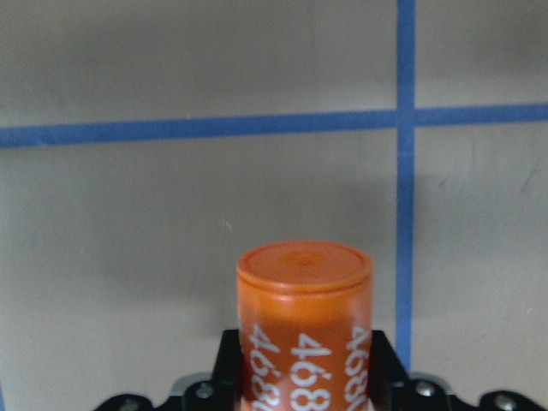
How far does pixel <312, 297> lie from the point of view of this shot? 112 mm
Can you tell if pixel <519, 29> is more than 90 mm away from the camera? True or false? True
Please tell me the depth of pixel <223, 259> as seen from the camera. 223 mm
is the camera less than 450 mm away from pixel <121, 81>
True or false? True
how much farther is pixel <521, 335> compared to pixel <72, 30> 52 mm
